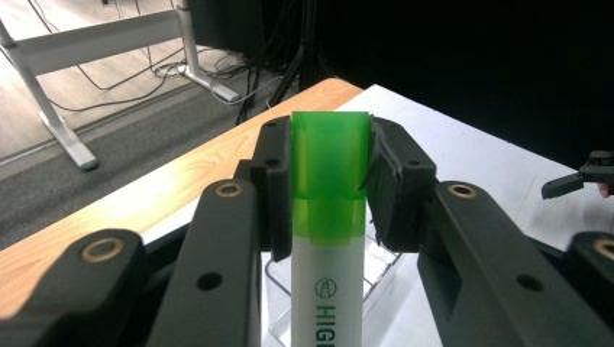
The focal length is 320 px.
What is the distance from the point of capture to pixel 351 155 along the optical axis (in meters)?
0.104

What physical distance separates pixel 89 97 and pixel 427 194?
6.650ft

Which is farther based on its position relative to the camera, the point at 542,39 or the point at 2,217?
the point at 2,217

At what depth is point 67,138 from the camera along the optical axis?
1343 mm

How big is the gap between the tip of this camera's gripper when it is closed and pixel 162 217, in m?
0.322

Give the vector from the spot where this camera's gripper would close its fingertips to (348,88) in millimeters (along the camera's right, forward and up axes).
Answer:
(79, 536, 169)

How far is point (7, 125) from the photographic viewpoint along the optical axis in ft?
4.647

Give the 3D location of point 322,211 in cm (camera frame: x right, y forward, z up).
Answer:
(0.5, 10.6, -1.3)

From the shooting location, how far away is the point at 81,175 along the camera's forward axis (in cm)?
125.5

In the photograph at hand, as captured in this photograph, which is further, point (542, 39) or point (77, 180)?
point (77, 180)

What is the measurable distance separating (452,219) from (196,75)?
2.000 m

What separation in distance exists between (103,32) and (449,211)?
1761 mm

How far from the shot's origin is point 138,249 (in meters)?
0.062

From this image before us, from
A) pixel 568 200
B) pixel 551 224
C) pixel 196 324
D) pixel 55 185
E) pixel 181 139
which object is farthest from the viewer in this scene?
pixel 181 139

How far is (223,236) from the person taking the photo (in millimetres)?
63

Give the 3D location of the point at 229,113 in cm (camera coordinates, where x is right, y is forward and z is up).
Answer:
(-41.5, 168.0, 32.3)

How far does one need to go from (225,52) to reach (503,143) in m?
2.136

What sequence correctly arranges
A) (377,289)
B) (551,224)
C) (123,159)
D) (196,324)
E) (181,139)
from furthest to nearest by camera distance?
(181,139)
(123,159)
(551,224)
(377,289)
(196,324)

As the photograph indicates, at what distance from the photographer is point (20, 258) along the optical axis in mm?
319

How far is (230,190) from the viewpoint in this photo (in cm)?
8.0

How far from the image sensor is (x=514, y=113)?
1.026m

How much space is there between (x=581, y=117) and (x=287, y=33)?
135.9 cm

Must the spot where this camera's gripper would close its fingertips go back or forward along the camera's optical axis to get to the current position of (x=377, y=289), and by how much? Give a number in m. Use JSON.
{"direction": "forward", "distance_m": 0.112}

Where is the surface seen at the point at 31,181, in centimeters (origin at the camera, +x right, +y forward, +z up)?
(-106.7, 120.5, -3.0)

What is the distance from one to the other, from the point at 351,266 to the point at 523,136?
1175 millimetres

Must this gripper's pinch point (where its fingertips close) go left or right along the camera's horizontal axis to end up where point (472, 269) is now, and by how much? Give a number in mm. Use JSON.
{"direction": "right", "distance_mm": 27}

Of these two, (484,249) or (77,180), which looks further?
(77,180)
